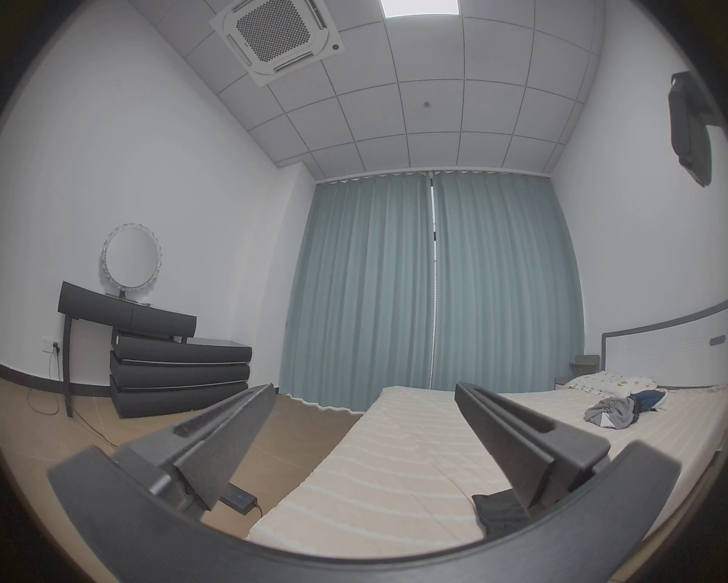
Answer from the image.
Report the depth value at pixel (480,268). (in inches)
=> Approx. 71.3 in
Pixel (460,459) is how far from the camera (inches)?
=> Approx. 17.9 in
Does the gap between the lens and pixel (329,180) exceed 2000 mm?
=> Yes
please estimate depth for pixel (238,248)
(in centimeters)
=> Approx. 196.3 cm
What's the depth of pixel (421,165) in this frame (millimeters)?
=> Approx. 2228 mm
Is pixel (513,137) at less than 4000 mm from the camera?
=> Yes
